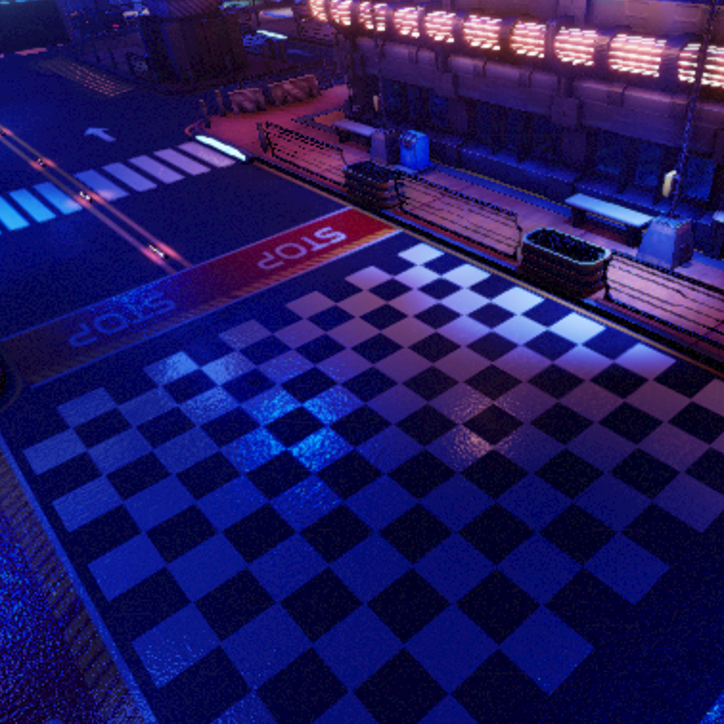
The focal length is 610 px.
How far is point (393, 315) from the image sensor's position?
1503cm

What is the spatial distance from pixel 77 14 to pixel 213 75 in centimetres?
2068

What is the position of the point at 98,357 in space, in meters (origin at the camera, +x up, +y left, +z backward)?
(0.01, 5.88, -15.17)

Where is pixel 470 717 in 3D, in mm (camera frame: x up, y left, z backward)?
(-4455, -1356, -7193)

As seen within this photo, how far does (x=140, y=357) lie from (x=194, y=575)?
263 inches

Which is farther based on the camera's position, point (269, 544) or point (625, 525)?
point (269, 544)

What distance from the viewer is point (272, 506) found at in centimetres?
1059

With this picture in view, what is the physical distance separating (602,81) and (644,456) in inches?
429

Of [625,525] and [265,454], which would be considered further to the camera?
[265,454]

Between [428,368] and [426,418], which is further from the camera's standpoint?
[428,368]

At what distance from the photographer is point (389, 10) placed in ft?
66.5

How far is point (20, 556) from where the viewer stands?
10572 mm

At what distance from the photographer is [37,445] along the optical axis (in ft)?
42.2

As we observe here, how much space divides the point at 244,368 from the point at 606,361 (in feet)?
25.8

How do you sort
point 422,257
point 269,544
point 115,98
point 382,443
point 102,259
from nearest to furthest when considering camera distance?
point 269,544 → point 382,443 → point 422,257 → point 102,259 → point 115,98

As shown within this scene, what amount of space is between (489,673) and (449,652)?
61 cm

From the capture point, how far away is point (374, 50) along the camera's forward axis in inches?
909

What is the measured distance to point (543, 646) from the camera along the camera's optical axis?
7.74 metres

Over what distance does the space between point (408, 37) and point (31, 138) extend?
1871 cm

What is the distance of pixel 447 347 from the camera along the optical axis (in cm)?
1365

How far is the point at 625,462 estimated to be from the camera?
1013 centimetres

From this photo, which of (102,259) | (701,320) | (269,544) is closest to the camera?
(269,544)

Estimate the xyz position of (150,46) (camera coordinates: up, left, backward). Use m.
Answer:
(17.19, 11.29, -37.78)
